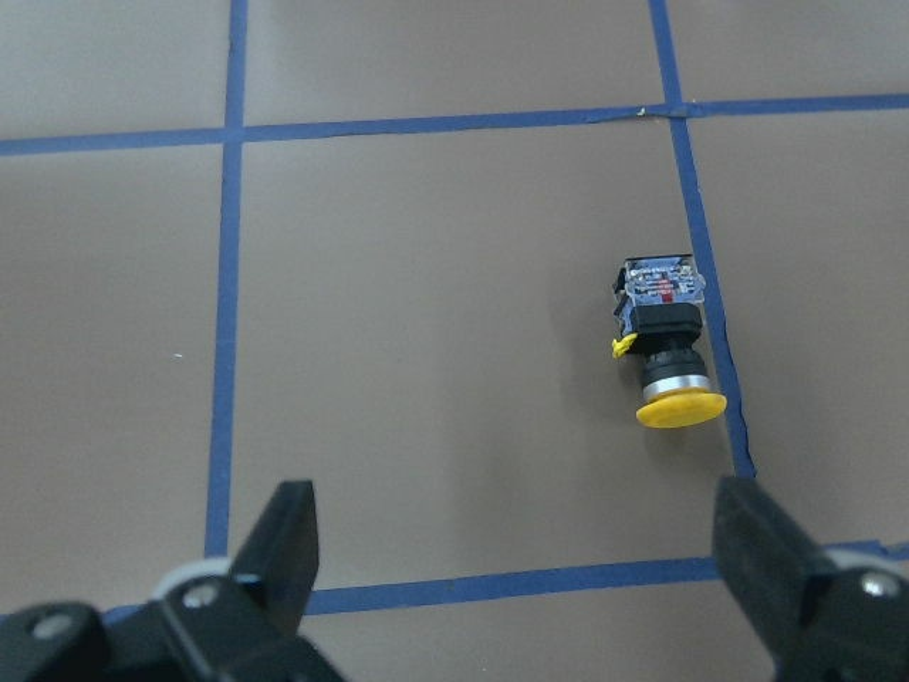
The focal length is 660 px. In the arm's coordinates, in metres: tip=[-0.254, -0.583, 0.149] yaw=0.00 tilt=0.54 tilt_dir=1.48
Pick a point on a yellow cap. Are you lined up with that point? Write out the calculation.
Yellow cap: pixel (689, 405)
Spot straight below the gripper: (483, 533)
Offset right in the image ~ 0.088 m
Offset up in the image ~ 0.050 m
Image right, in the arm's axes = (cos(yaw), sin(yaw)) = (cos(0.00), sin(0.00)) = (1.000, 0.000)
Image up, in the arm's axes = (-sin(yaw), cos(yaw)) = (0.000, 1.000)
Move = offset right * image right + offset up * image up = 0.088 * (1.000, 0.000) + 0.050 * (0.000, 1.000) = (0.088, 0.050) m
Target = tip + move = (-0.254, -0.583) + (0.088, 0.050) = (-0.166, -0.533) m
Length of the move = sqrt(0.088**2 + 0.050**2) = 0.101 m
Lined up (within 0.02 m)? 0.101 >= 0.02, so no
